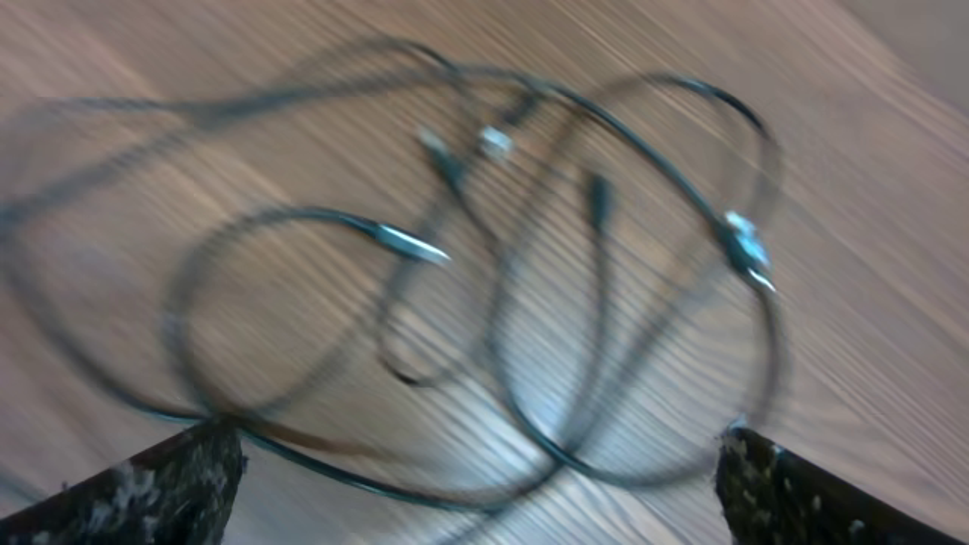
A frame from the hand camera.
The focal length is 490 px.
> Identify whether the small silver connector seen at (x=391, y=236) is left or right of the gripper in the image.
left
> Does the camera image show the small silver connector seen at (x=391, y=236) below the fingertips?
no
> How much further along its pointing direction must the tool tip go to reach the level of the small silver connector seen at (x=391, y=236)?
approximately 6.5 inches
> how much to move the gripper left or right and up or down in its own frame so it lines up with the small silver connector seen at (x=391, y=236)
left by 1.9 inches, then down by 0.9 inches
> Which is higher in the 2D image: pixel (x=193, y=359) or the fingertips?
pixel (x=193, y=359)
